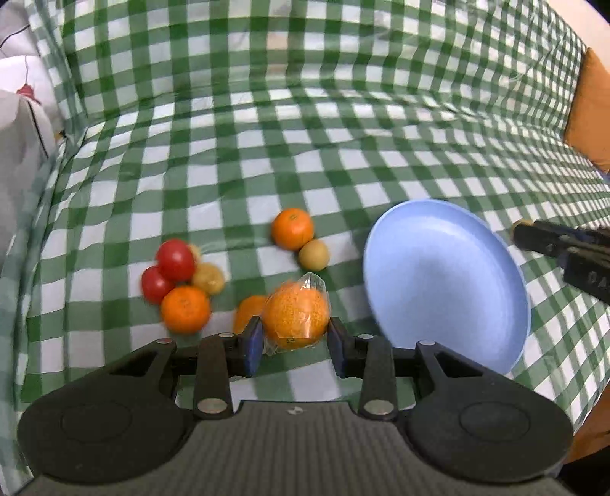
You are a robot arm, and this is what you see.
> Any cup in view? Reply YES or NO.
NO
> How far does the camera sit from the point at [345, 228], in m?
~0.288 meters
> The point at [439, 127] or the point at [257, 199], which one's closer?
The point at [257, 199]
